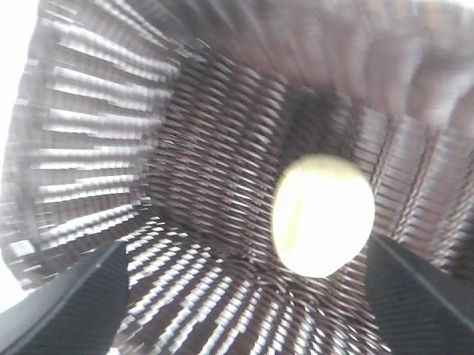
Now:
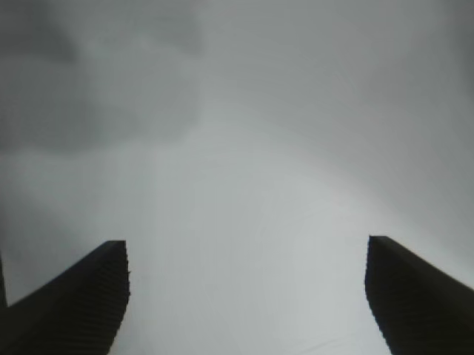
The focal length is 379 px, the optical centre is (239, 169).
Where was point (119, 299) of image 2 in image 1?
on the gripper
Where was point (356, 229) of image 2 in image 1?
out of view
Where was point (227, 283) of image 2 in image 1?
out of view
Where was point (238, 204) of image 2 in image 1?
out of view
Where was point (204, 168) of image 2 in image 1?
out of view
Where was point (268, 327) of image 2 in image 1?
out of view
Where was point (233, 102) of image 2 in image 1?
out of view
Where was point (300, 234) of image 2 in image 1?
out of view
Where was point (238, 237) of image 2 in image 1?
out of view
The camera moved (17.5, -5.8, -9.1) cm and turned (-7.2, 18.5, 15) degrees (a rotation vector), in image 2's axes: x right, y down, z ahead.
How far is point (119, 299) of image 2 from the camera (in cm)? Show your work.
Same point in image 1: it moves with the camera, so can't triangulate
Depth by eye ≈ 11.3 cm
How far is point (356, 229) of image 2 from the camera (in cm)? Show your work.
Same point in image 1: out of view, so can't triangulate
Depth by eye ≈ 33.2 cm
